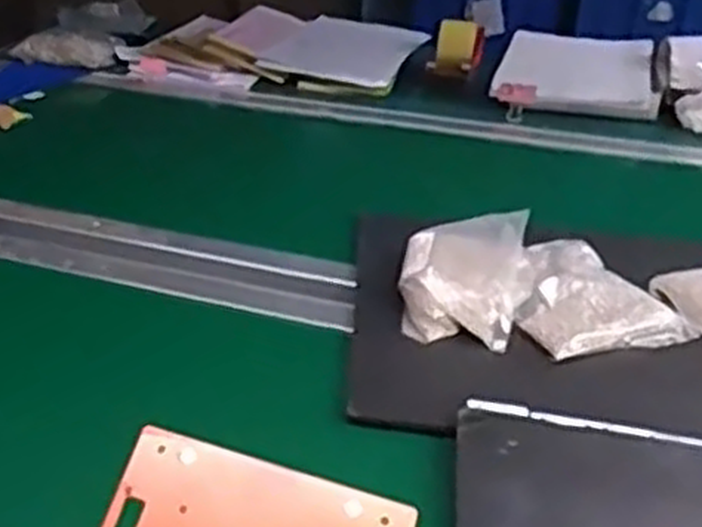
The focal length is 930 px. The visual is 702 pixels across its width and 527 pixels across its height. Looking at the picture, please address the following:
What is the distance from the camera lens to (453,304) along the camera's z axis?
903 millimetres

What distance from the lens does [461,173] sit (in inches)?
52.69

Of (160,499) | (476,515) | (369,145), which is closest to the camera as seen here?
(160,499)

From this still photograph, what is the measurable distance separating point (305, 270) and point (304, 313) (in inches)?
2.67

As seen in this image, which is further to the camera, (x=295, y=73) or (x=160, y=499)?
(x=295, y=73)

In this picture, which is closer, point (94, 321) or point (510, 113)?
point (94, 321)

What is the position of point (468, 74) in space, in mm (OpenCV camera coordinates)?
(177, -296, 1476)

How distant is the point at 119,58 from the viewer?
1.482 meters

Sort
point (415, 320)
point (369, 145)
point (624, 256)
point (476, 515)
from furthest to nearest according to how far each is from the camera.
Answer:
1. point (369, 145)
2. point (624, 256)
3. point (415, 320)
4. point (476, 515)

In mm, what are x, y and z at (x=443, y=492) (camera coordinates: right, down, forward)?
(63, 167, 734)

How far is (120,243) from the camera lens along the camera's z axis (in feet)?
3.288

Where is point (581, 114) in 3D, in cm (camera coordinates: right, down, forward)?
(31.9, -21.6, 138.8)

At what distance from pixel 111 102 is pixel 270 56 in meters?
0.284

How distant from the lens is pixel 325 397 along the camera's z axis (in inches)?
32.84

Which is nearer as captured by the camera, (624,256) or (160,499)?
(160,499)

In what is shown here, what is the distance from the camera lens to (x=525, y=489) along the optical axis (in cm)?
73.8

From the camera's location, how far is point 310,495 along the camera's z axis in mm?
522

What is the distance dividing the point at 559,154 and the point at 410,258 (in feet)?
1.550

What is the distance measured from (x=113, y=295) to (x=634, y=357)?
0.495 metres

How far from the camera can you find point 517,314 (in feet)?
2.981

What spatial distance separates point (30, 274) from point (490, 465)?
20.00 inches

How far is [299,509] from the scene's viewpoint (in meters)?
0.517

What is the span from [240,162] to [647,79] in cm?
61.8
